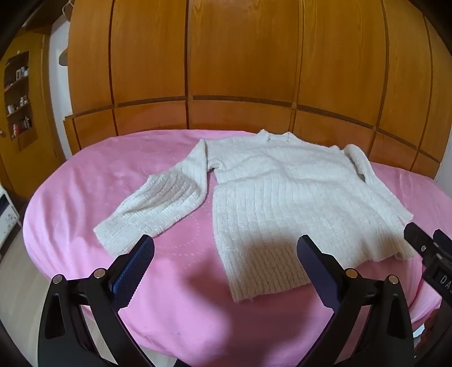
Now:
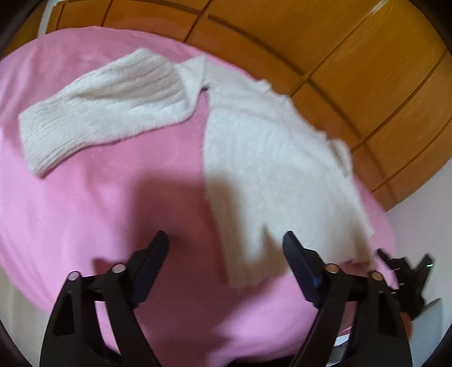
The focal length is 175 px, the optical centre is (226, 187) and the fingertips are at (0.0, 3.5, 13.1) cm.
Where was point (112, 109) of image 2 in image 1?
[151, 214]
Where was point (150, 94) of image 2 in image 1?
[171, 198]
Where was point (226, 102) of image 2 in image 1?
[229, 175]
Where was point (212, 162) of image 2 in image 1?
[218, 231]
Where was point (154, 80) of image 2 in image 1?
[168, 190]
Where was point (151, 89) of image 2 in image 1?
[170, 195]
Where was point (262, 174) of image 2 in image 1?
[262, 223]
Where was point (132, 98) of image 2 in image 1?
[161, 203]
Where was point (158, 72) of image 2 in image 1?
[168, 185]
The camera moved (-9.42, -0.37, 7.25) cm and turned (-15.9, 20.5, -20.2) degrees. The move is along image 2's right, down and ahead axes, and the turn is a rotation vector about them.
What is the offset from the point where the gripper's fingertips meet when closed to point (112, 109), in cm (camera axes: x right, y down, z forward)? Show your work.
In image 1: (151, 214)
Lens distortion: too large to triangulate
Depth by eye ≈ 13.6 cm
Right of the camera ≈ -11.5 cm
Down from the camera ≈ -8.0 cm
Offset = (right, down, depth) - fingertips = (-11.5, -8.0, 13.6) - (0.0, 3.5, 13.1) = (-11.5, -11.5, 0.5) cm
Would the fingertips close on that exact spot? no
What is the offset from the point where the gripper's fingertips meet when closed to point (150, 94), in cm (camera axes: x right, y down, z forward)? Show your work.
In image 1: (171, 198)
Lens distortion: too large to triangulate
Depth by eye ≈ 16.2 cm
Right of the camera ≈ -8.4 cm
Down from the camera ≈ -10.4 cm
Offset = (right, down, depth) - fingertips = (-8.4, -10.4, 16.2) - (0.0, 3.5, 13.1) = (-8.4, -13.9, 3.1) cm
Would the fingertips close on that exact spot? no
